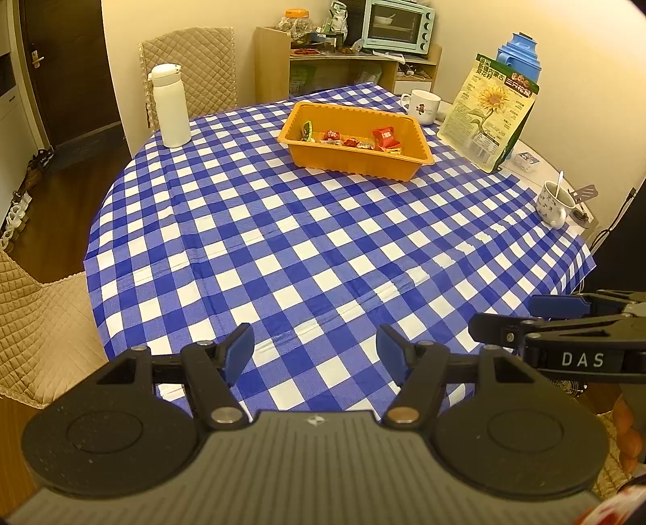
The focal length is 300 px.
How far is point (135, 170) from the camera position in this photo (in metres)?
0.526

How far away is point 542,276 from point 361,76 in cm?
148.9

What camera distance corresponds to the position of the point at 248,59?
1287 millimetres

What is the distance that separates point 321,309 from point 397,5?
1539 mm

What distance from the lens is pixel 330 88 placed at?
159.6cm

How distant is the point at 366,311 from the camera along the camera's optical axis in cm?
35.0

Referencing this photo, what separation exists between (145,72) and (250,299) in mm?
1215

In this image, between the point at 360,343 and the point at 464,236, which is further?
the point at 464,236

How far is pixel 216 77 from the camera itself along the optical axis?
1.155 m

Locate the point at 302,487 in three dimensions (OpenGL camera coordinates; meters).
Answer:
(-0.002, -0.040, -0.040)

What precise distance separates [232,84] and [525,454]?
4.938ft

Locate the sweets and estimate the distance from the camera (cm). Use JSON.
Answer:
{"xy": [384, 137], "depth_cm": 60.8}

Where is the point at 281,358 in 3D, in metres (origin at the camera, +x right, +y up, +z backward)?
(-0.036, -0.109, -0.307)

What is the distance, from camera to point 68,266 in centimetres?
123.7

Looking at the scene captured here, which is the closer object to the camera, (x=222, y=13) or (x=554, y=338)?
(x=554, y=338)

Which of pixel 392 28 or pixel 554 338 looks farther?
pixel 392 28

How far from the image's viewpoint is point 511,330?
140 mm

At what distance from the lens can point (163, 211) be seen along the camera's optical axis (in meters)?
0.443
